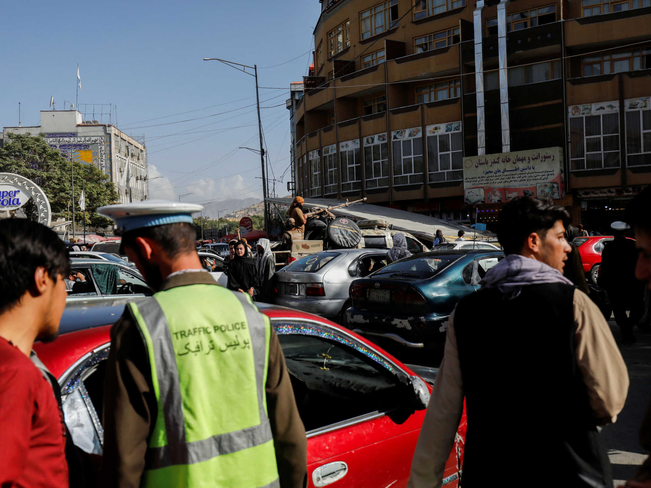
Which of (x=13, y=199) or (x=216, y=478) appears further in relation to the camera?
(x=13, y=199)

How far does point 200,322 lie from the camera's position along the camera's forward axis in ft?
5.41

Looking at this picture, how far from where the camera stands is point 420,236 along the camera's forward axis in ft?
81.8

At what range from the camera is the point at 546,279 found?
2043mm

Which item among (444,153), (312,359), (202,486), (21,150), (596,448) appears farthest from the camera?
(21,150)

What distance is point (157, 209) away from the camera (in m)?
1.77

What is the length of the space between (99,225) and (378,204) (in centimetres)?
4229

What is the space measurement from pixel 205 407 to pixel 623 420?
4.70m

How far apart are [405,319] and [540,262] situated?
5.26 m

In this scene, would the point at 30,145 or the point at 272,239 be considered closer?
the point at 272,239

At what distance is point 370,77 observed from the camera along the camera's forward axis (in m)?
34.5

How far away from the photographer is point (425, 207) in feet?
109

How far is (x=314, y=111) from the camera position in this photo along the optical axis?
134 ft

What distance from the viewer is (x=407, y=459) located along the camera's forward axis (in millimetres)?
2822

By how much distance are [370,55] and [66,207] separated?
36243 millimetres

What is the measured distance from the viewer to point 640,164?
88.0ft

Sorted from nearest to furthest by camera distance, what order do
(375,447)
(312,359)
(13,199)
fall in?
(375,447)
(312,359)
(13,199)

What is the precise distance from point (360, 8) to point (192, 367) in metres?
38.7

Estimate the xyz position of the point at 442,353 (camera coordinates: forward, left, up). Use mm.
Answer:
(7700, -1612, -1511)

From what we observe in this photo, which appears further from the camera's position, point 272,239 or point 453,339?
point 272,239

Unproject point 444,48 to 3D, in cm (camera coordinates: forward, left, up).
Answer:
(3072, -654, 1079)

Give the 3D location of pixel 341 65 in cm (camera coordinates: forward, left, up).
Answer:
(3782, -111, 1212)

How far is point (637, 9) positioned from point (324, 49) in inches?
837
